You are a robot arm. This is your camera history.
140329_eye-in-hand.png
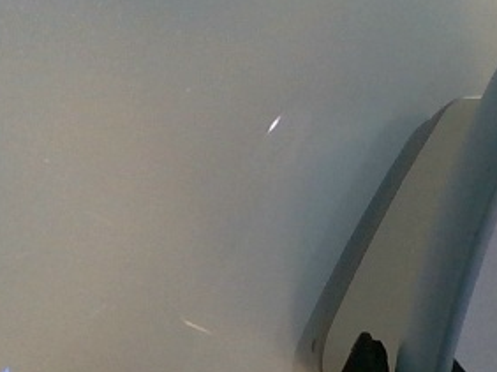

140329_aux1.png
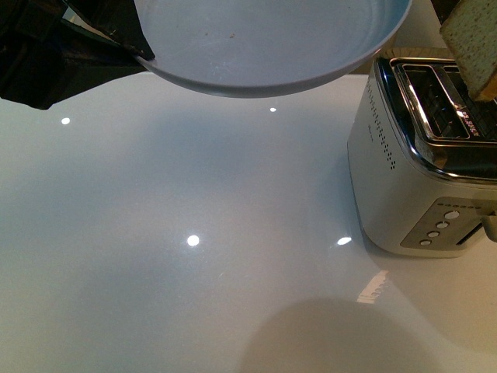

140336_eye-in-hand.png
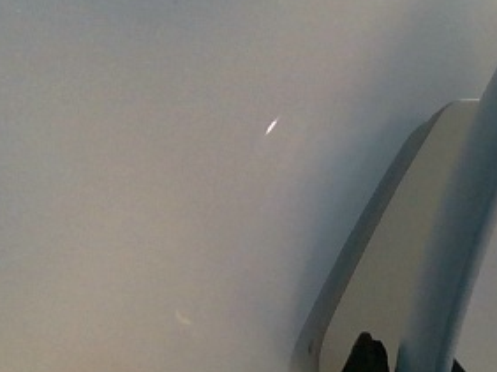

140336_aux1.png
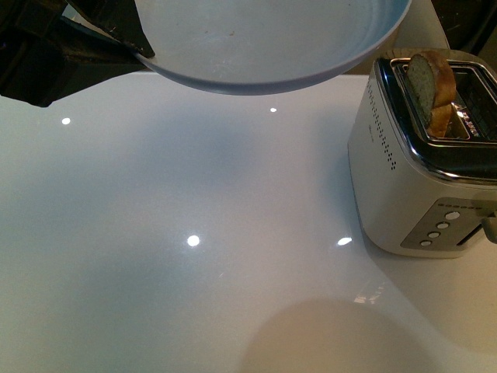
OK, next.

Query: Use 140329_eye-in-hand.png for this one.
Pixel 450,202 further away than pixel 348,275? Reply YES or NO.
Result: NO
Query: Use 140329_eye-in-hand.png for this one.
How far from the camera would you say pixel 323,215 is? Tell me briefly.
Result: I'd estimate 46.9 centimetres.
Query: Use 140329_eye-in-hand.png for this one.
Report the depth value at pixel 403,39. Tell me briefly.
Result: It's roughly 50.3 centimetres from the lens.
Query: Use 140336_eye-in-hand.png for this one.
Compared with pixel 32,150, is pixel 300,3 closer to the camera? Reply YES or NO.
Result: NO
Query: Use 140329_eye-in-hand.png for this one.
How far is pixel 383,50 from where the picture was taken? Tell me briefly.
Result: About 49.4 centimetres.
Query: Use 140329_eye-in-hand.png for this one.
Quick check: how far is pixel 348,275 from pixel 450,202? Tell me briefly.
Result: Around 40.4 centimetres, point to point.
